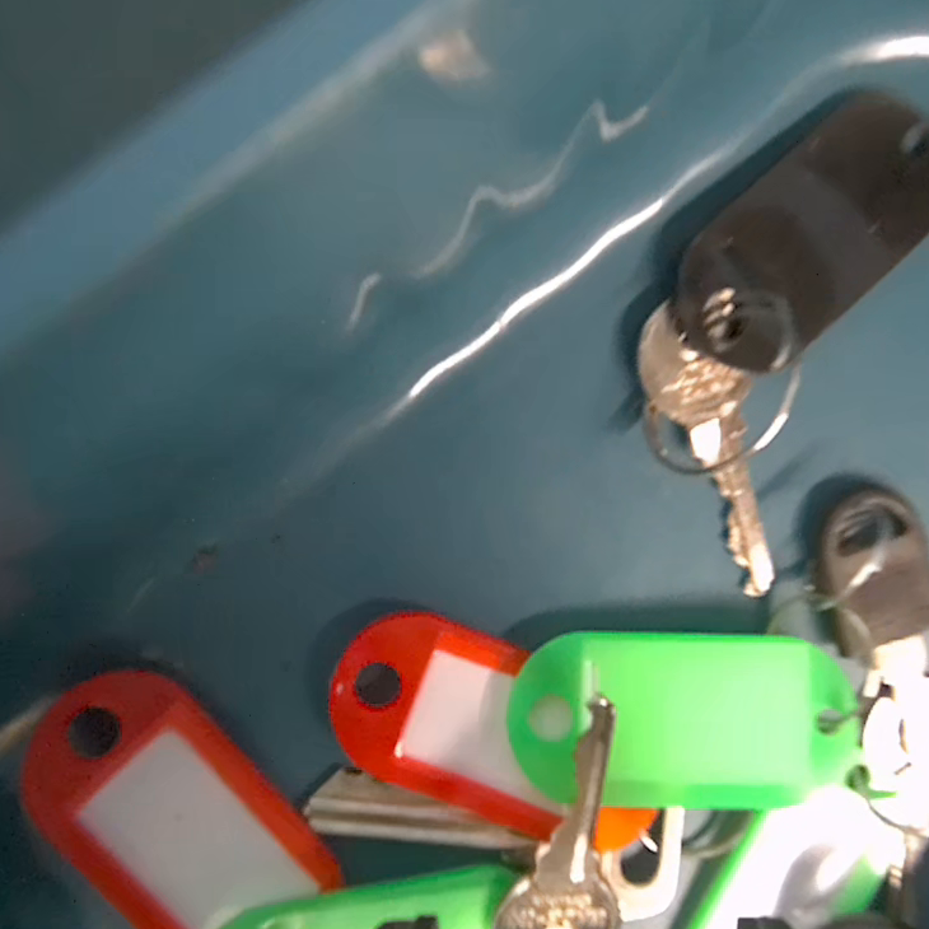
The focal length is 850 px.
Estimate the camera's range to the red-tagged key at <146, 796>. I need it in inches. 4.3
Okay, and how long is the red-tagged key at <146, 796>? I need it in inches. 1.4
